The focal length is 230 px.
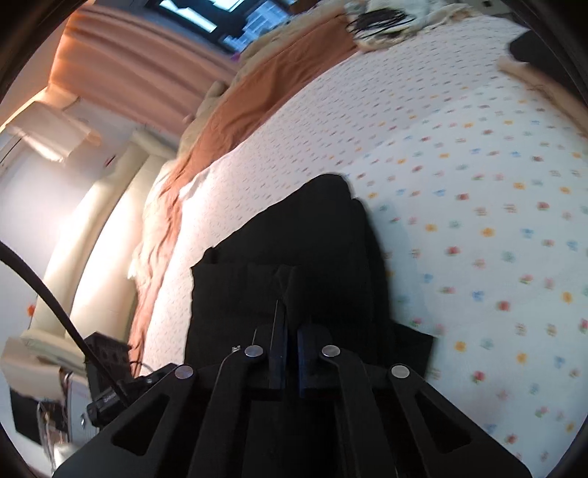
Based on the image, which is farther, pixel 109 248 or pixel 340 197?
pixel 109 248

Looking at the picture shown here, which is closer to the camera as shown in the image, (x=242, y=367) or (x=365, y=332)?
(x=242, y=367)

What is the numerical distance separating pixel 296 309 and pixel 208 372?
0.183 feet

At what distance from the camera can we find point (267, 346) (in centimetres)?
8.7

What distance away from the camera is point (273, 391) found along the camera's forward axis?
67 mm

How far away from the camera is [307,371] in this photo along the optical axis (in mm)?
73

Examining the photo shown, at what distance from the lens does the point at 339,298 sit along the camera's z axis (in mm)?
165

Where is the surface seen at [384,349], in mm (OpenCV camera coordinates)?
(62, 68, 137)

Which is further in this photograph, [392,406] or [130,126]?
[130,126]

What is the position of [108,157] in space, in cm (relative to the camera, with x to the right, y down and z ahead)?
(-141.3, -69.4, 130.4)

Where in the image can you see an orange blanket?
(257, 99)

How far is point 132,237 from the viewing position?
128.9 cm

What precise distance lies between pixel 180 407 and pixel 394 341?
135mm

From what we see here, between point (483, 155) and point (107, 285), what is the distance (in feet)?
5.359

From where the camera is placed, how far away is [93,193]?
1.154 metres

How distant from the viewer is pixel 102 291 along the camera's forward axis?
1060 millimetres

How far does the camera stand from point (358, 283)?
0.537 ft

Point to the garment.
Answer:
(294, 250)

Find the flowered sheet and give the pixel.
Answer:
(495, 239)
